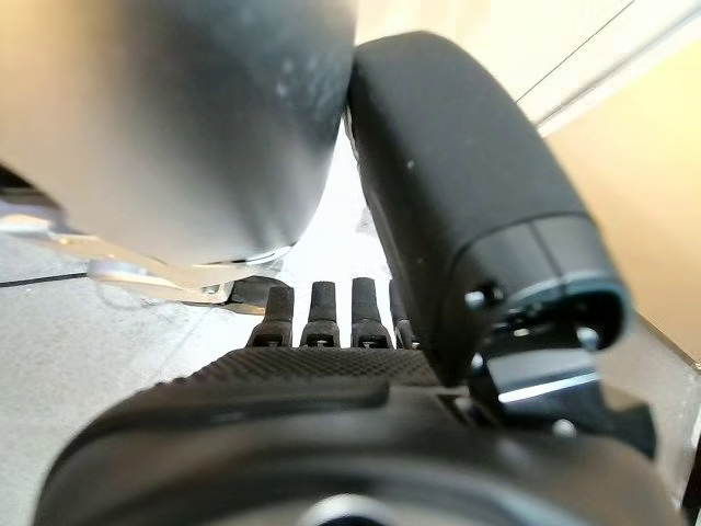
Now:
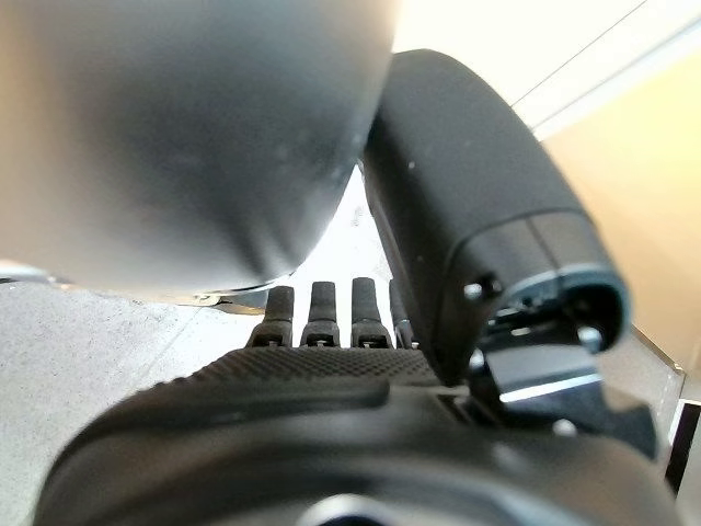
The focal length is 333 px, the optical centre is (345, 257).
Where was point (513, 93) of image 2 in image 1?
[517, 88]
